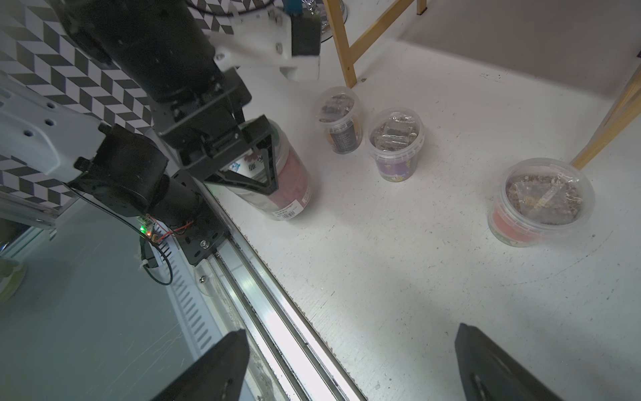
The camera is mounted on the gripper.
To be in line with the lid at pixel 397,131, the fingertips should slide 68 mm to the right.
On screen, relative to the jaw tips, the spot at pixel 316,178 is higher.
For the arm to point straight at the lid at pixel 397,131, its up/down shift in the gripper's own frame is 47 mm up.
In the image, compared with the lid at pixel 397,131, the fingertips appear lower.
